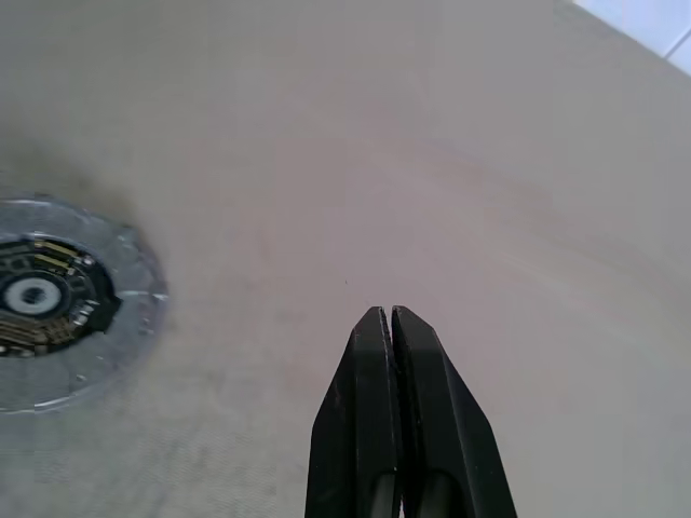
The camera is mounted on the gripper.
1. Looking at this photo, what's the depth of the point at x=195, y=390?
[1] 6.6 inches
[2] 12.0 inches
[1] 6.6 inches
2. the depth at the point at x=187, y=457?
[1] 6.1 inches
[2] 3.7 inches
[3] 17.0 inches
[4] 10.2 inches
[1] 6.1 inches
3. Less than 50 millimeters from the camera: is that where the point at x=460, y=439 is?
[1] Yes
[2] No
[2] No
